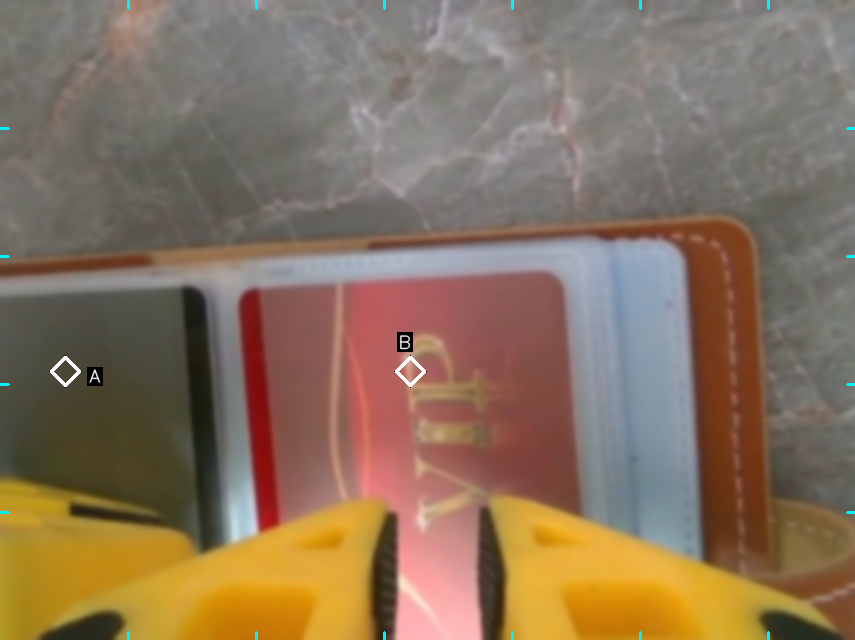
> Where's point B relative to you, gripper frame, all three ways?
4 mm left, 8 mm up, 23 mm forward.
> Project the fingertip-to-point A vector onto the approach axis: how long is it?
42 mm.
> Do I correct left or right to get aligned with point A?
Left.
